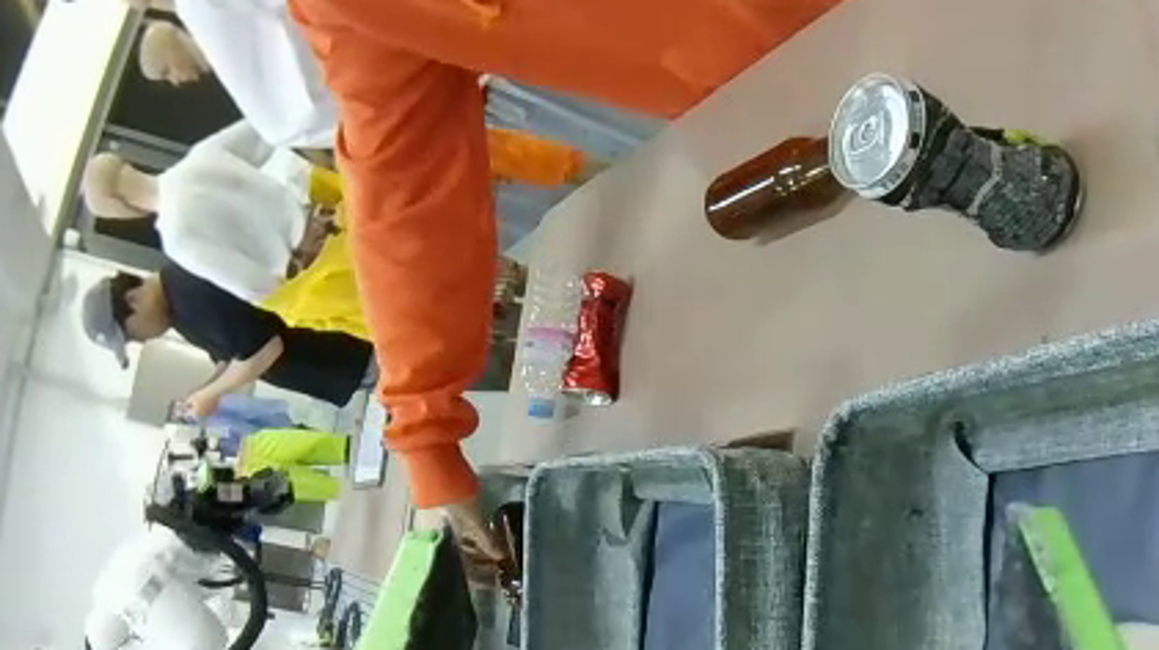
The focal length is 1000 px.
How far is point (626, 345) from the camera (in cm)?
96.9
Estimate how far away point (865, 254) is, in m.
0.65
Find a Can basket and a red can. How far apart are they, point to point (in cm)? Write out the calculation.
Can basket: pixel (1091, 373), depth: about 38.4 cm
Red can: pixel (596, 340), depth: about 96.2 cm
Offset in the image plane: about 26.4 cm
Depth offset = 96.2 - 38.4 = 57.8 cm
Straight-line distance = sqrt(offset in the image plane^2 + depth offset^2) = sqrt(26.4^2 + 57.8^2) = 63.5 cm
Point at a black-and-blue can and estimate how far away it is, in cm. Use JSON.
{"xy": [942, 161], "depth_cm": 44.4}
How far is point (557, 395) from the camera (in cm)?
109.9
